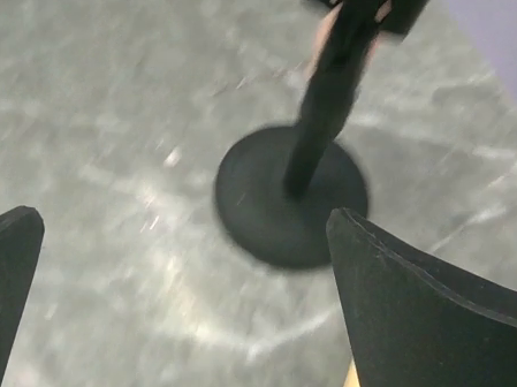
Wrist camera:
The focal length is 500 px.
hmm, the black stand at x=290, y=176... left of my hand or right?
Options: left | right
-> right
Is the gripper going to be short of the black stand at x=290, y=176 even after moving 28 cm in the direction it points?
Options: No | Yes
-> No
